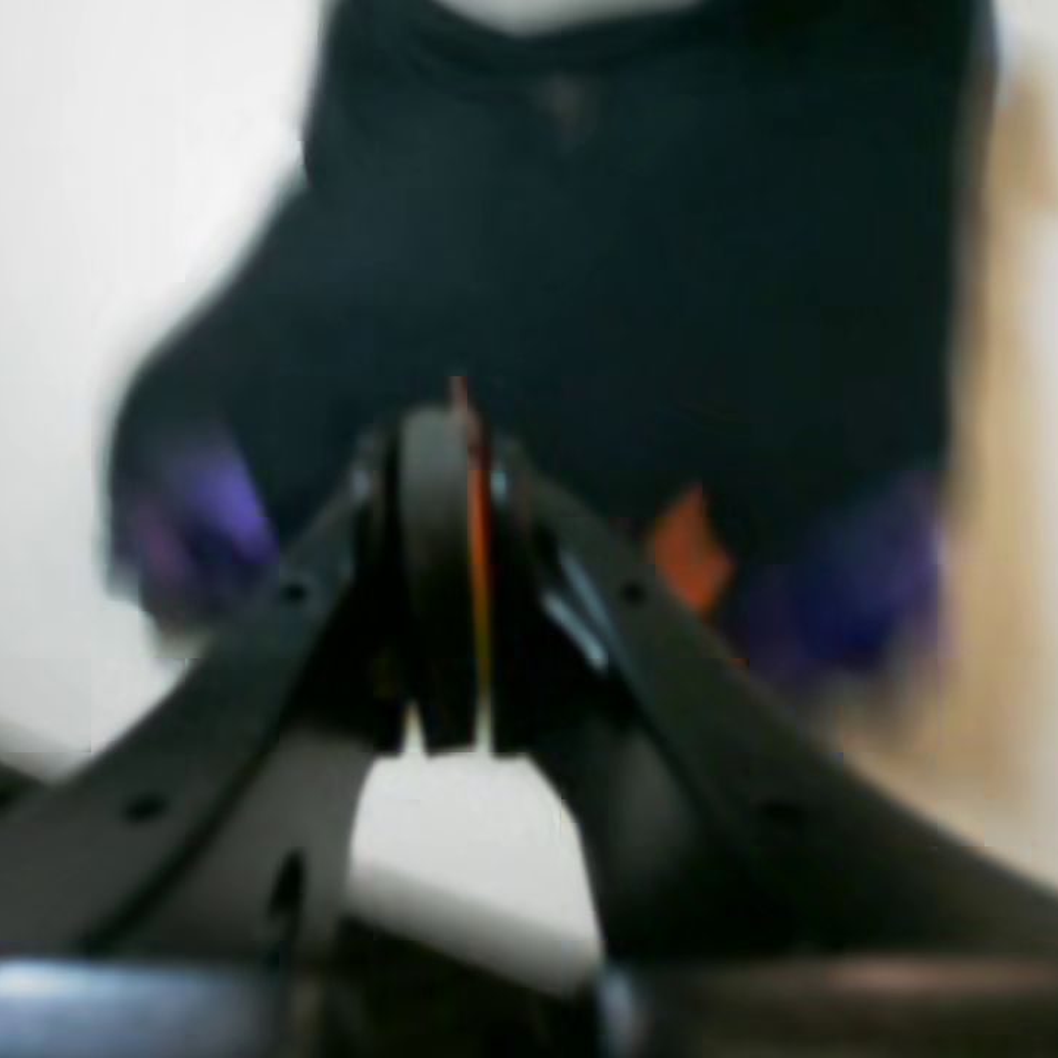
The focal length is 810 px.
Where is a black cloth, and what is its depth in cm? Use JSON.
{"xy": [620, 218], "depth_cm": 24.3}
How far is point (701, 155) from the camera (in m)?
0.244
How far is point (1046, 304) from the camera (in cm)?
20.2
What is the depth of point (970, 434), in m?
0.196
